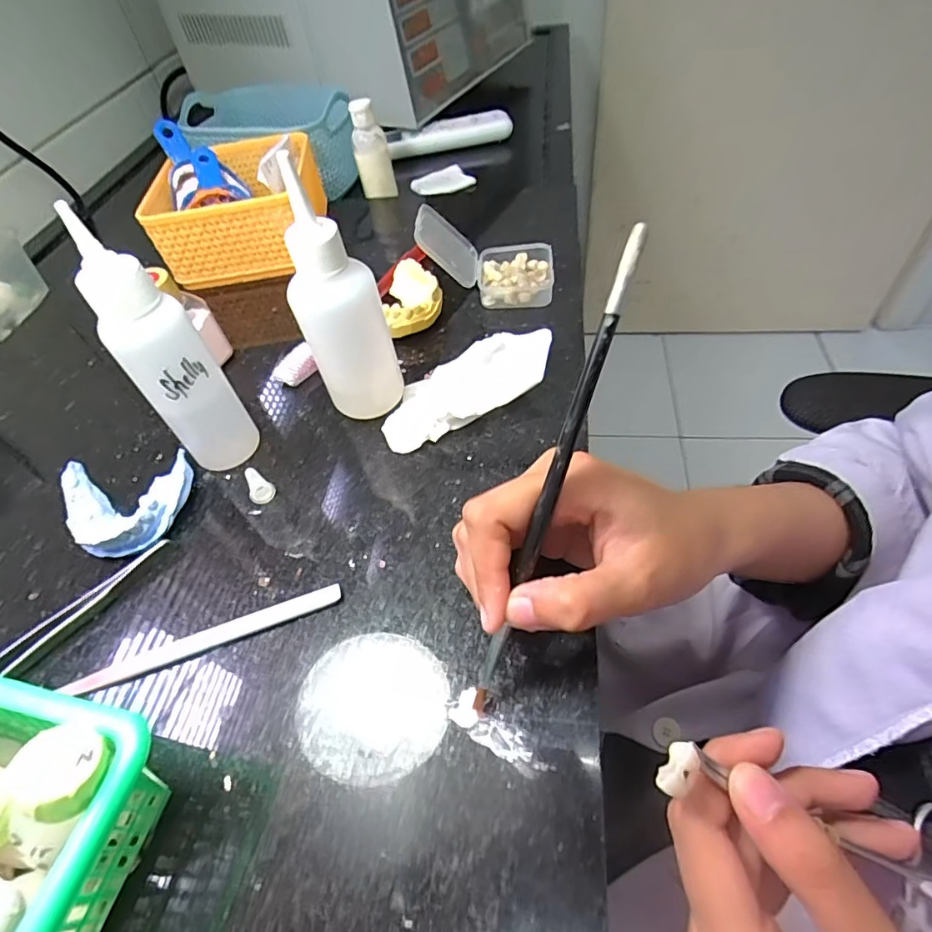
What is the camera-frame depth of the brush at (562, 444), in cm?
18.9
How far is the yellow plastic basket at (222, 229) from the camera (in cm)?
46.3
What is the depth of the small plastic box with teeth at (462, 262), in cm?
38.2
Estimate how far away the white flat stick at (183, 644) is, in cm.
24.7
